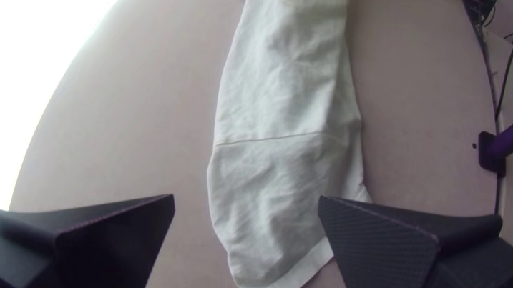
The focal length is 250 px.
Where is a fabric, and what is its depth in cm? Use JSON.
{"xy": [287, 157], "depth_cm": 20.6}
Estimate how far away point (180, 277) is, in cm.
22.1
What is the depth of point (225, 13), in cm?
34.9
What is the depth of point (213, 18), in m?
0.352
